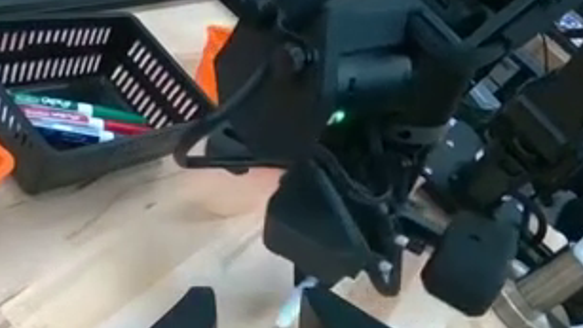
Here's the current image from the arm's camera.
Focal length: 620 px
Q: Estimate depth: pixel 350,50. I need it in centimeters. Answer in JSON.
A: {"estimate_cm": 25.2}
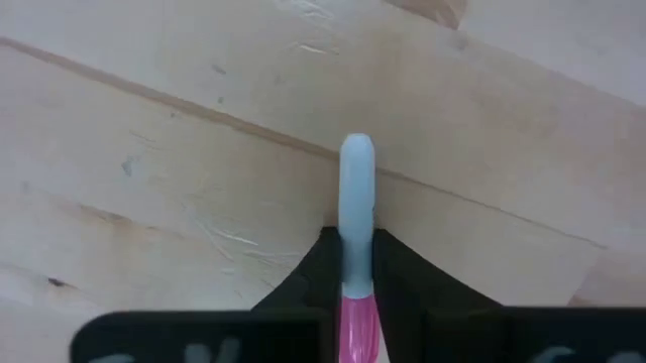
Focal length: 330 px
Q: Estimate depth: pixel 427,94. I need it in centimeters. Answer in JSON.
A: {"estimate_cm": 8.7}
